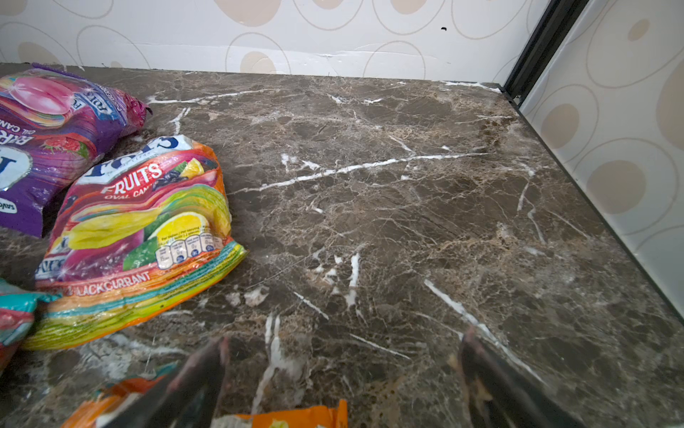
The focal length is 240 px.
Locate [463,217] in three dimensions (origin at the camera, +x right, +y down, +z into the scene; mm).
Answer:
(111, 4, 217)

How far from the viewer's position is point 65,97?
0.219 metres

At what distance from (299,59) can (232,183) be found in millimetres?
260

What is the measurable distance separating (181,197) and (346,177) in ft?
0.458

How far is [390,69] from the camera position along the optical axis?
1.299ft

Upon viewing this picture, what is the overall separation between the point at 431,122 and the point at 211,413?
31.9 cm

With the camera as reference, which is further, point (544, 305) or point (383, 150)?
point (383, 150)

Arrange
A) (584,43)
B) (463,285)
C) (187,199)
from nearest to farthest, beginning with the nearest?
1. (187,199)
2. (463,285)
3. (584,43)

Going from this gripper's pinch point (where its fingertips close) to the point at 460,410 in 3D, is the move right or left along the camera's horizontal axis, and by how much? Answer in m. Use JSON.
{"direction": "right", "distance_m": 0.068}

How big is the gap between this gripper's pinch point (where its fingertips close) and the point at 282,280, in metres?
0.092

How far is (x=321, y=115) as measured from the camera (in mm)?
300

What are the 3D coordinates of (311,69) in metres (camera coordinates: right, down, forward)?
(-0.048, -0.220, 0.394)

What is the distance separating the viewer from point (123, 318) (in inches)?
5.71

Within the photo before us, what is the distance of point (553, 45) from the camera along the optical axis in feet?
1.131

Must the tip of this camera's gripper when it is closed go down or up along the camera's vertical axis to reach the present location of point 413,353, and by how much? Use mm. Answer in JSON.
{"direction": "down", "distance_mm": 33}

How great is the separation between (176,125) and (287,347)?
264 millimetres

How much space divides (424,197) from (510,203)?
0.272 ft

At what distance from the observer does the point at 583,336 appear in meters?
0.163

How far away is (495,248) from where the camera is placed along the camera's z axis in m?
0.200

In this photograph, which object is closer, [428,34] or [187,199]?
[187,199]

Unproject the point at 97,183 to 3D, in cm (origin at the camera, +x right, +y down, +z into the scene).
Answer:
(-18.2, -2.0, 17.9)

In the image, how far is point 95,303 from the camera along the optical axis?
13.7 centimetres

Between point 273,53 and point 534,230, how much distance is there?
410mm

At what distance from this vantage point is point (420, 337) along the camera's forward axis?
15.8cm

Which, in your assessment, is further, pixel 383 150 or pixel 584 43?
pixel 584 43

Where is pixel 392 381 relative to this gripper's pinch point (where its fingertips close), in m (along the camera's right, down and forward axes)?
(0.031, 0.044, 0.048)

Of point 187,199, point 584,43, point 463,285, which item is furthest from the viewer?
point 584,43
